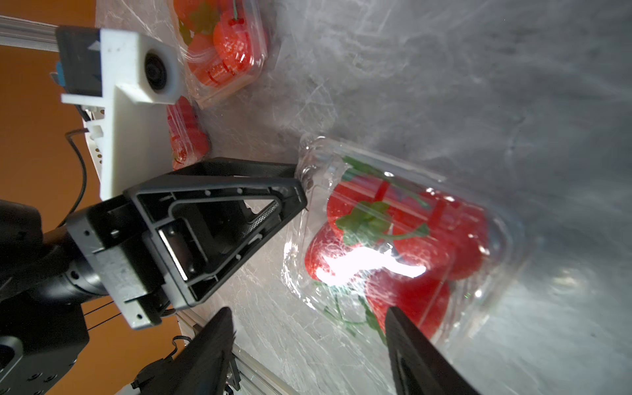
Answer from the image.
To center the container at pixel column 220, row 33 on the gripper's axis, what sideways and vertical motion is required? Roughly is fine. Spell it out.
Left: six centimetres, up: eleven centimetres.
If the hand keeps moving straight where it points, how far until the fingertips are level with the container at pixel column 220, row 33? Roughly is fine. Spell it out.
Twelve centimetres.
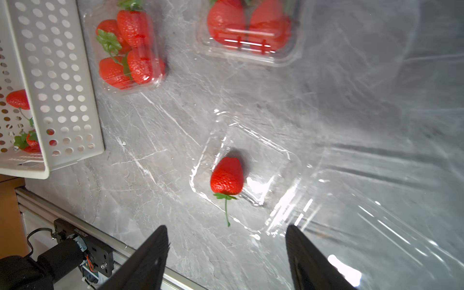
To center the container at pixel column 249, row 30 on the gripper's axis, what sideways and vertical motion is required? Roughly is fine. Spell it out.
Right: two centimetres, up: eleven centimetres.
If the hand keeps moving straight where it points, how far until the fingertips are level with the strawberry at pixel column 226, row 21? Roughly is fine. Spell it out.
Eleven centimetres.
